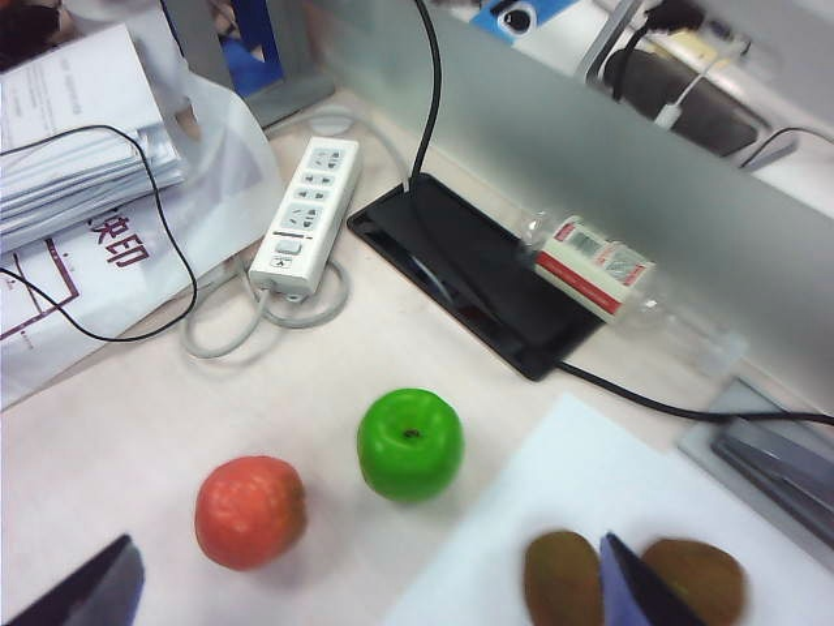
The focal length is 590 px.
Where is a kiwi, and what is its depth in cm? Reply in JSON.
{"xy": [563, 594], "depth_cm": 37.2}
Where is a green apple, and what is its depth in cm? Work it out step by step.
Position in the image: (409, 437)
Opposite edges: (410, 389), (410, 500)
Apparent size = 500 − 389 = 111 px
True size ≈ 7.7 cm
Depth = focal length × true size / apparent size = 590 × 7.7 / 111 = 40.9 cm
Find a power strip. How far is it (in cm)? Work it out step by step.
Position in the image: (288, 266)
Opposite edges: (280, 205), (337, 226)
Apparent size = √((337 − 280)² + (226 − 205)²) = 61 px
True size ≈ 5.9 cm
Depth = focal length × true size / apparent size = 590 × 5.9 / 61 = 57.1 cm
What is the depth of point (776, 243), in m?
0.42
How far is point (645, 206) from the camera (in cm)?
49.8
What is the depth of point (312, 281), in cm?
53.8
